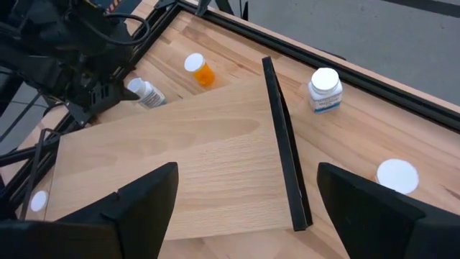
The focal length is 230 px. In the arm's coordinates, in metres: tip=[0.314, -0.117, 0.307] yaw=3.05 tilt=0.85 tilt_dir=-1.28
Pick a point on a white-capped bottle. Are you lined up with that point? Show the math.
White-capped bottle: pixel (397, 175)
Going straight down, the gripper lands at: (293, 202)
Gap right in the image ~ 0.119 m
Gap up in the image ~ 0.040 m
Image right, in the arm's axes = (cos(yaw), sin(yaw)) = (cos(3.05), sin(3.05)) = (-0.996, 0.091)
Image up, in the arm's axes = (-sin(yaw), cos(yaw)) = (-0.091, -0.996)
Move = gap right * image right + gap up * image up = 0.119 * (-0.996, 0.091) + 0.040 * (-0.091, -0.996) = (-0.122, -0.029) m
Goal = tip + move = (0.314, -0.117) + (-0.122, -0.029) = (0.192, -0.146) m
Length of the move = sqrt((-0.122)**2 + (-0.029)**2) = 0.125 m
Lined up (within 0.02 m)? 0.125 >= 0.02, so no
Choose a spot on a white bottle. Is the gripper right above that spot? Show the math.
White bottle: pixel (325, 88)
Going straight down, the gripper lands at: (293, 202)
Gap right in the image ~ 0.052 m
Gap up in the image ~ 0.175 m
Image right, in the arm's axes = (cos(yaw), sin(yaw)) = (cos(3.05), sin(3.05)) = (-0.996, 0.091)
Image up, in the arm's axes = (-sin(yaw), cos(yaw)) = (-0.091, -0.996)
Move = gap right * image right + gap up * image up = 0.052 * (-0.996, 0.091) + 0.175 * (-0.091, -0.996) = (-0.068, -0.170) m
Goal = tip + move = (0.314, -0.117) + (-0.068, -0.170) = (0.246, -0.287) m
Length of the move = sqrt((-0.068)**2 + (-0.170)**2) = 0.183 m
Lined up (within 0.02 m)? 0.183 >= 0.02, so no
